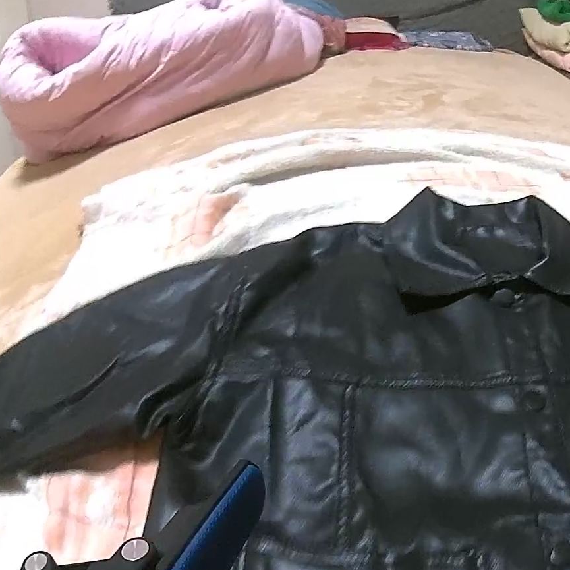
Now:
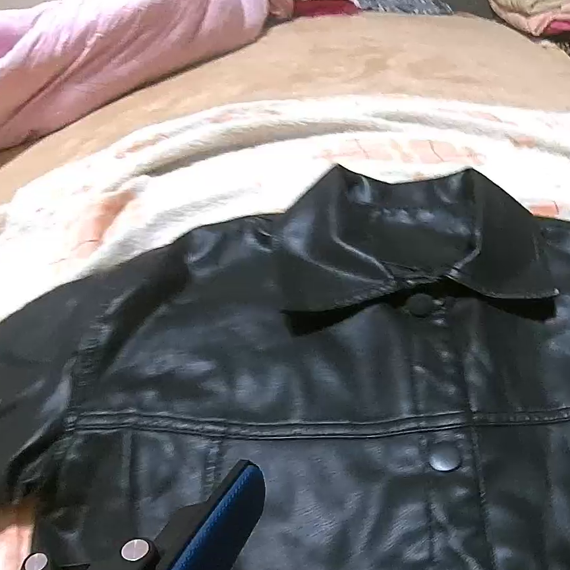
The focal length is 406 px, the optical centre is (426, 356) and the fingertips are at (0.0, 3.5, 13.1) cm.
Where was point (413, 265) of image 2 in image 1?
[495, 268]
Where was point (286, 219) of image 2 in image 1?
[391, 227]
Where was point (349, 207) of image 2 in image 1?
[442, 222]
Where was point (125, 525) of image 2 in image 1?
[266, 454]
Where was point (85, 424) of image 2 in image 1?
[226, 371]
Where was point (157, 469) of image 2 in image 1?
[298, 409]
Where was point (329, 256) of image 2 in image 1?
[433, 256]
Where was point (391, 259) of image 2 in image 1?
[481, 262]
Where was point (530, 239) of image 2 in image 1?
out of view
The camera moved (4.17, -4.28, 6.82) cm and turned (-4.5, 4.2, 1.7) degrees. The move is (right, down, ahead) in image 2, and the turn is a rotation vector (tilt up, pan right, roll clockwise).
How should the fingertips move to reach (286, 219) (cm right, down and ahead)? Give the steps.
In image 1: (391, 227)
Lens distortion: too large to triangulate
Depth ≈ 26.4 cm
Right of the camera ≈ -10.0 cm
Down from the camera ≈ -9.7 cm
From the fingertips = (right, down, depth) − fingertips = (-10.0, -9.7, 26.4) − (0.0, 3.5, 13.1) = (-10.0, -13.2, 13.3) cm
Is that point where the fingertips would close? no
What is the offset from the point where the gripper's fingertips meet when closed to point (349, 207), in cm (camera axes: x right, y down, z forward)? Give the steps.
In image 1: (442, 222)
Lens distortion: too large to triangulate
Depth ≈ 28.0 cm
Right of the camera ≈ -5.7 cm
Down from the camera ≈ -10.9 cm
From the fingertips = (right, down, depth) − fingertips = (-5.7, -10.9, 28.0) − (0.0, 3.5, 13.1) = (-5.7, -14.4, 14.9) cm
Is that point where the fingertips would close? no
